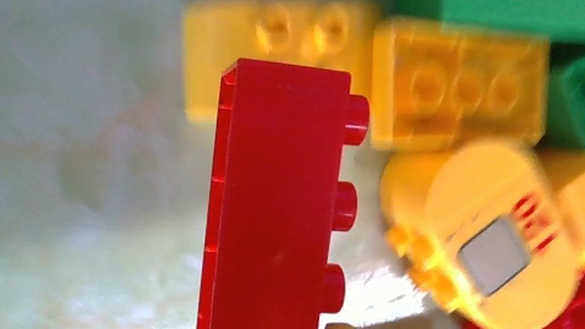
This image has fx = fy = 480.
In comparison with the red lego located at (286, 116), is the orange-yellow brick located at (453, 86) positioned left or right in the photo?

right

Based on the photo, is the orange-yellow brick located at (453, 86) narrow enough to grip with fingers that open to 2.4 inches?

yes

Is the red lego located at (286, 116) a place that the orange-yellow brick located at (453, 86) reaches by moving closer to the camera or farther from the camera?

closer

